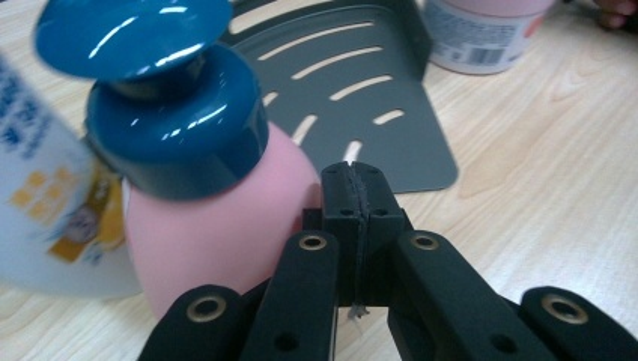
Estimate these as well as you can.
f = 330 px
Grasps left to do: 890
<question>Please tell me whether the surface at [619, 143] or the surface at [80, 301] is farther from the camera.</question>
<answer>the surface at [619, 143]</answer>
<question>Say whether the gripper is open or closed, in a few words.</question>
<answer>It is closed.</answer>
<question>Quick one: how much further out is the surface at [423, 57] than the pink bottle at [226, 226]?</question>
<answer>16.9 cm</answer>
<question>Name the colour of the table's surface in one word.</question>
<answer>Beige</answer>
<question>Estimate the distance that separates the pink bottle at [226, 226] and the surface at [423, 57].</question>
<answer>22.8 cm</answer>
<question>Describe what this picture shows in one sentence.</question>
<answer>A black gripper is over a light wood-look table, next to a pink bottle with a blue top, a white printed container, a dark grey slotted tray and another pink container in the background.</answer>
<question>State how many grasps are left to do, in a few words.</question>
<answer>890 grasps</answer>
